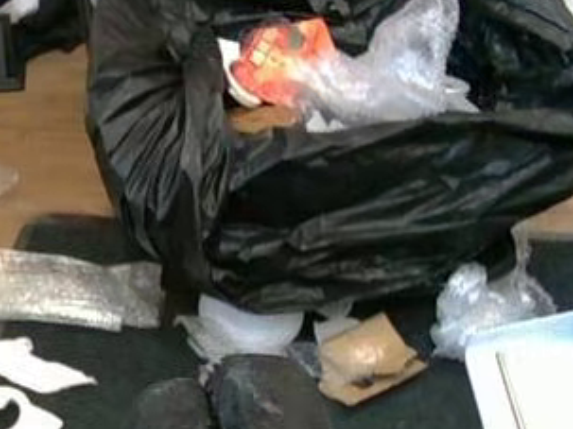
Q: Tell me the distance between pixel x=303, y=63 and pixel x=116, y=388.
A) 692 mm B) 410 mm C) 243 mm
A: B)
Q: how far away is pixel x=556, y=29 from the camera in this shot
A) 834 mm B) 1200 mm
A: A)
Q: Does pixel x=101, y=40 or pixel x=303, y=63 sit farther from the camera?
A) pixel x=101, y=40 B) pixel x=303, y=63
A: B)
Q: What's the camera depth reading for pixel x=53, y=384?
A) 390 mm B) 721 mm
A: B)
